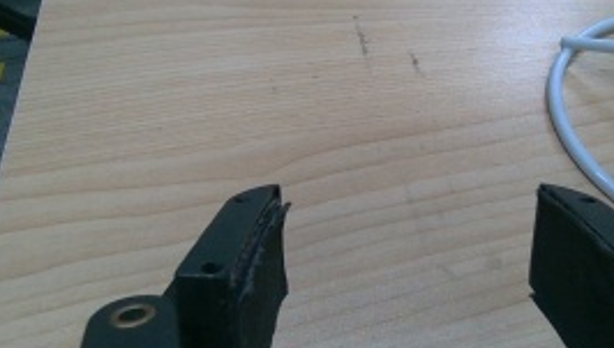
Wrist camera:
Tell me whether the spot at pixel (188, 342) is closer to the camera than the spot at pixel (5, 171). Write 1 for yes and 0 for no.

1

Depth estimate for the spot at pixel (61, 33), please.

Roughly 0.245 m

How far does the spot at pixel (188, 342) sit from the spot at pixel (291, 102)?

Roughly 0.147 m

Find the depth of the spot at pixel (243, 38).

Roughly 0.235 m

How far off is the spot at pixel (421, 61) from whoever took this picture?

Roughly 0.219 m

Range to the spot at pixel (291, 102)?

Roughly 0.208 m

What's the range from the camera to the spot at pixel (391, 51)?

Roughly 0.224 m

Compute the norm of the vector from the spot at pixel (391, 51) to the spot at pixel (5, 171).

Roughly 0.161 m

